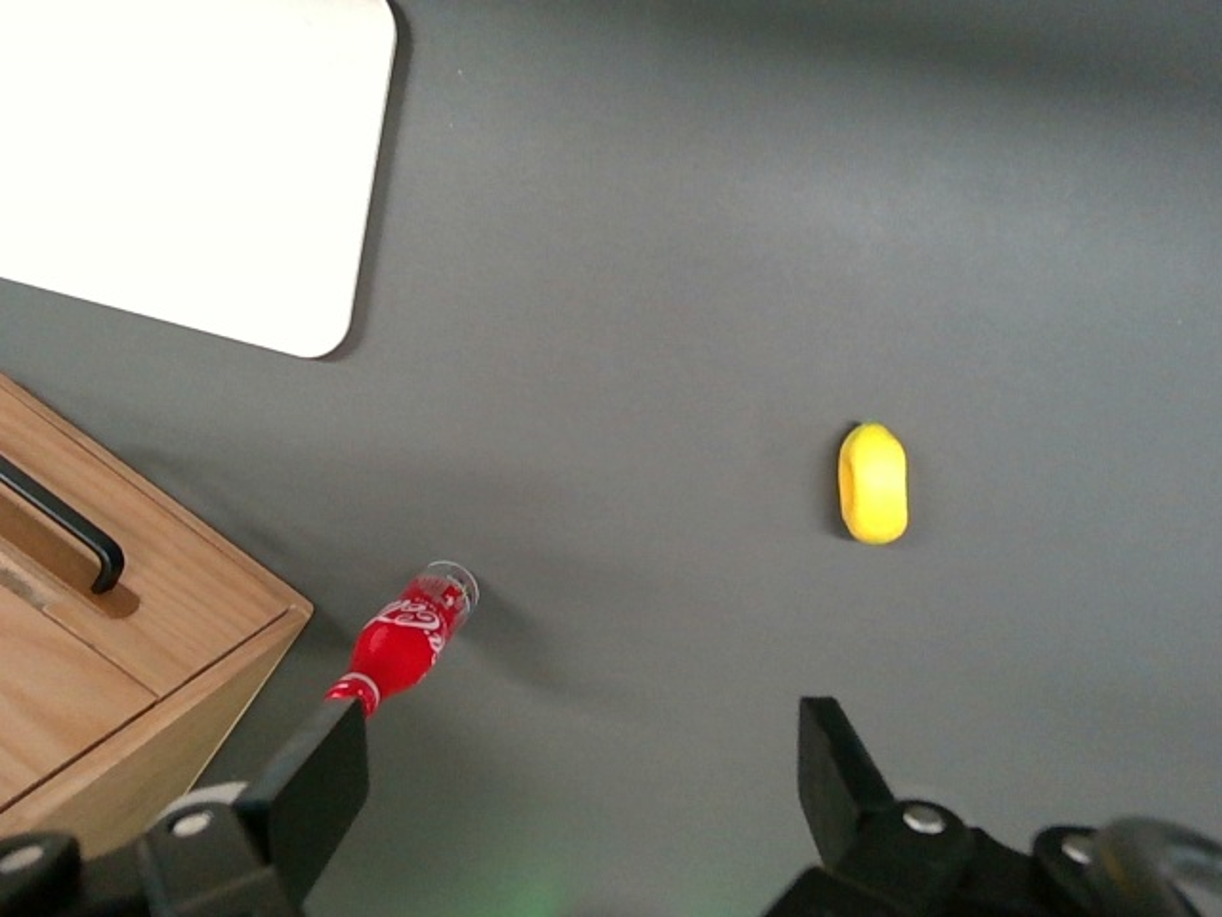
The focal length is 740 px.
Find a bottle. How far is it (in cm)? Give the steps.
Pixel: (401, 644)
Edge pixels: (375, 618), (434, 660)
Span in pixels = sqrt((434 - 375)**2 + (660 - 618)**2) = 72 px
Actual span ~ 4.8 cm
Distance = focal length * actual span / span in pixels = 740 * 4.8 / 72 = 49.3 cm
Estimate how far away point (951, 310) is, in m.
0.515
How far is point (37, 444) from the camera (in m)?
0.552
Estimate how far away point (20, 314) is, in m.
0.583
